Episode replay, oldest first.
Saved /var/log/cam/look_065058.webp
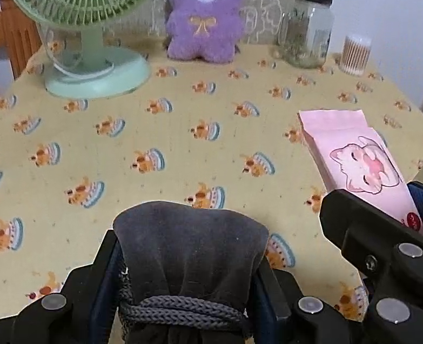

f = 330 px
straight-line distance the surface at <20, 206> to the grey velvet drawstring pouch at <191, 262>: 26 centimeters
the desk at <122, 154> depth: 36 centimeters
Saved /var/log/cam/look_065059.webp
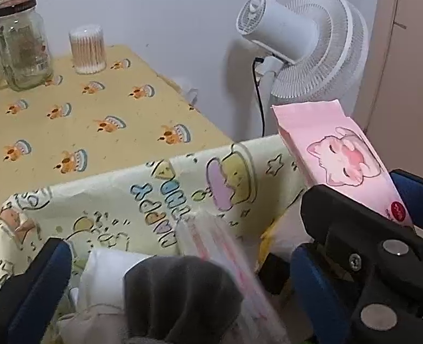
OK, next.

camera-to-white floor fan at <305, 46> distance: 64 centimeters
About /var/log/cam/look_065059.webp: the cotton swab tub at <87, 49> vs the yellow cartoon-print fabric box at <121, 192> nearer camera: the yellow cartoon-print fabric box
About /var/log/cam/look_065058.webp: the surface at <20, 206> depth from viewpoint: 28 centimeters
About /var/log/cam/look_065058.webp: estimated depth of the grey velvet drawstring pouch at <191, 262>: 9 centimeters
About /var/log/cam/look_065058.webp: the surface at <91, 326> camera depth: 7 centimeters
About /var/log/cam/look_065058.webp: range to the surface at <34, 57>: 56 centimeters
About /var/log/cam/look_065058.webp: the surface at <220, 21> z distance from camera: 52 centimeters
